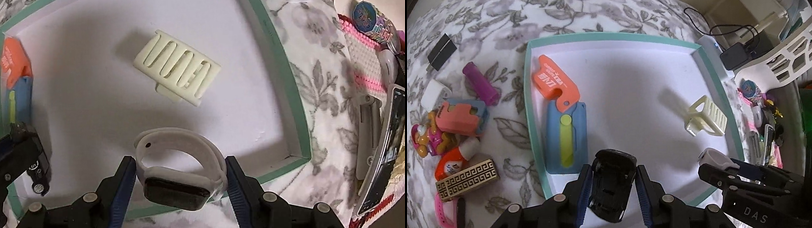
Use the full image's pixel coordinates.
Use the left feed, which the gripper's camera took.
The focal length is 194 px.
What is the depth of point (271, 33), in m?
0.145
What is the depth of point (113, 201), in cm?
7.5
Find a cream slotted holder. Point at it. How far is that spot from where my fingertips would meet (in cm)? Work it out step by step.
Where the fingertips would meet: at (179, 164), depth ~ 12.9 cm
Cream slotted holder: at (177, 72), depth ~ 11.6 cm
Forward = object depth - fingertip depth = 11.6 - 12.9 = -1.3 cm
Right of the fingertips ~ -0.1 cm
Down from the fingertips ~ -6.0 cm
Total distance = sqrt(forward**2 + right**2 + down**2) = sqrt((-1.3)**2 + (-0.1)**2 + (-6.0)**2) = 6.1 cm
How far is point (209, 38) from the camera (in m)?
0.167
